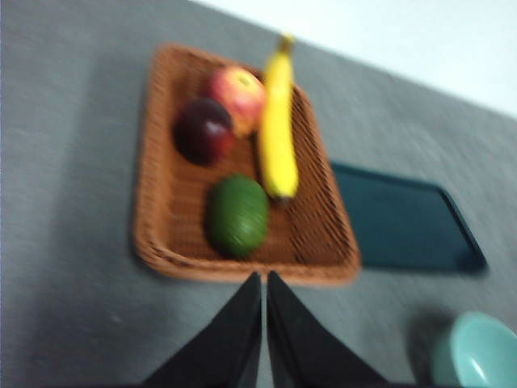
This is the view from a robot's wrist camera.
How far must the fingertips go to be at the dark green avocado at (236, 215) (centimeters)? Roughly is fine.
roughly 19 cm

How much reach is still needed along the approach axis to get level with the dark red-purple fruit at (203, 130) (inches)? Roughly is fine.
roughly 10 in

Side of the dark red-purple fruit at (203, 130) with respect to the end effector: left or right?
left

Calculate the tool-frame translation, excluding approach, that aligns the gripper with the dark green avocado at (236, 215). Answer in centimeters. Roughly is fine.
left: 3 cm, down: 6 cm

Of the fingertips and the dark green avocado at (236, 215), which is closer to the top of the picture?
the dark green avocado at (236, 215)

